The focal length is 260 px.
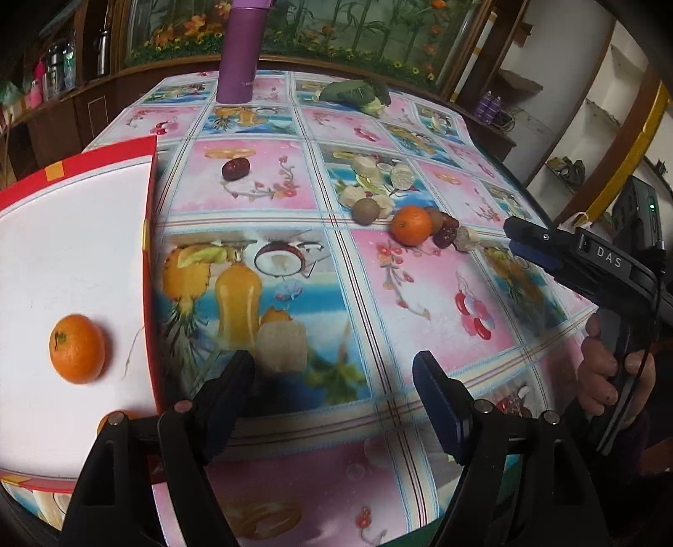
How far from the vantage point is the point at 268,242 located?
0.177 metres

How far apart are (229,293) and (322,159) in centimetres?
19.1

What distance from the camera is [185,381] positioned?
0.365 feet

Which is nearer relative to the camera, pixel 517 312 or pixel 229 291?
pixel 229 291

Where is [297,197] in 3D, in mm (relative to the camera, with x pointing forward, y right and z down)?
(214, -32, -75)

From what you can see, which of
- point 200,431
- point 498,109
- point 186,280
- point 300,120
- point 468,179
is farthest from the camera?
point 498,109

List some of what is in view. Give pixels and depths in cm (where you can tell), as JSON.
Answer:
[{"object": "beige cube", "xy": [280, 348], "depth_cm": 13.7}, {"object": "green vegetable", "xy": [353, 95], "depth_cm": 39.2}, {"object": "dark red fruit", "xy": [236, 168], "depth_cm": 20.0}, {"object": "purple bottle", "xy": [242, 50]}]

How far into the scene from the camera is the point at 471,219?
28.0 cm

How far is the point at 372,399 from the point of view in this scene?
0.132 metres

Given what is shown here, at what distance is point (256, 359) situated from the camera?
0.424 feet

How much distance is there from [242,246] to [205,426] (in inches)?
5.06

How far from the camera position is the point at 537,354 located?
181 millimetres

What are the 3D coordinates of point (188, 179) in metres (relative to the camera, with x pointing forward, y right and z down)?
(0.196, -0.133, -0.097)

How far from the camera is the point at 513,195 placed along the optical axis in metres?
0.418

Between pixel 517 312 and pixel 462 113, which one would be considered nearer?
pixel 517 312

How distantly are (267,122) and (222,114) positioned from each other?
7.5 centimetres

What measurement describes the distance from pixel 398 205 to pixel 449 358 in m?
0.159

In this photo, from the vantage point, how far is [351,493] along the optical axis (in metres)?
0.098
